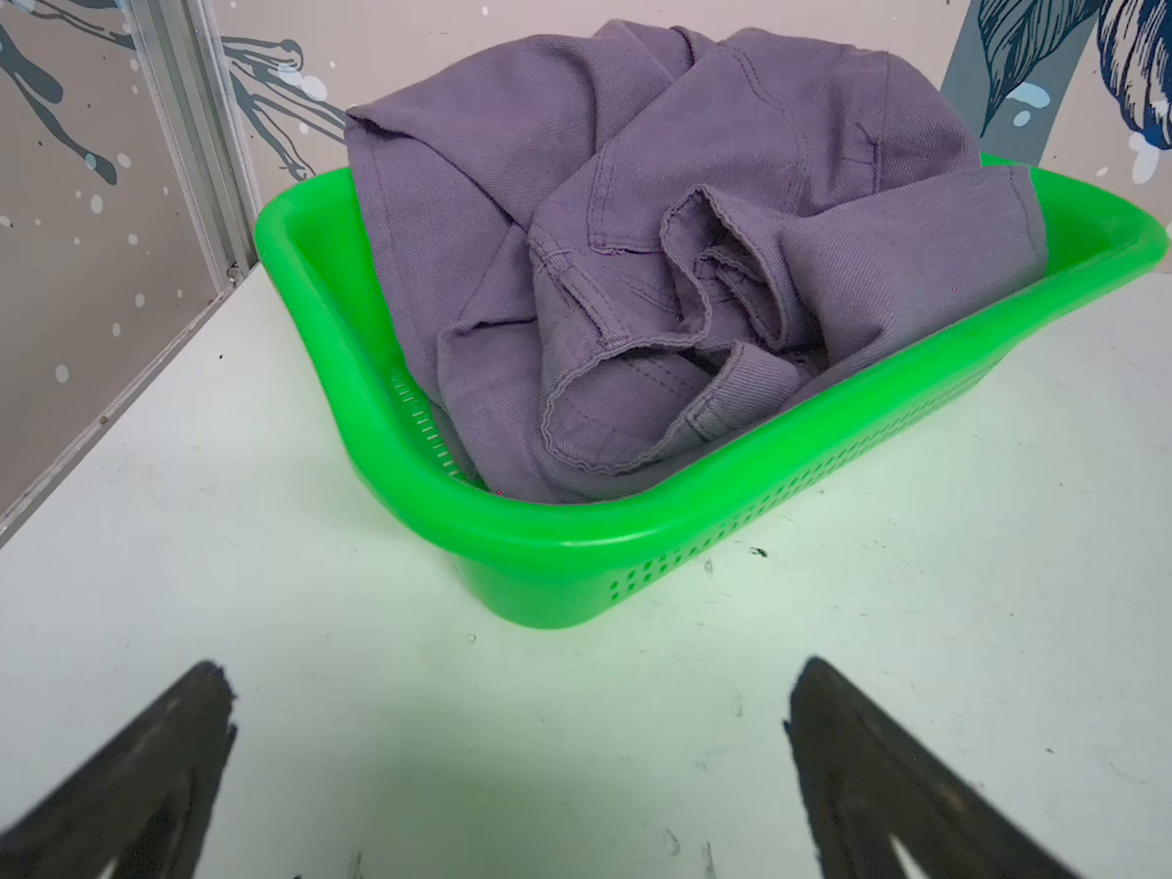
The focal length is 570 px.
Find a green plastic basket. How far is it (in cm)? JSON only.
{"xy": [550, 562], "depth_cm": 12.9}
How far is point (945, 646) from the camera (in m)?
0.207
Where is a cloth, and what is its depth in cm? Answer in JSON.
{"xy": [670, 219], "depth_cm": 32.1}
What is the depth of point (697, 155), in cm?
33.2
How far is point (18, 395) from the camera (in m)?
0.328
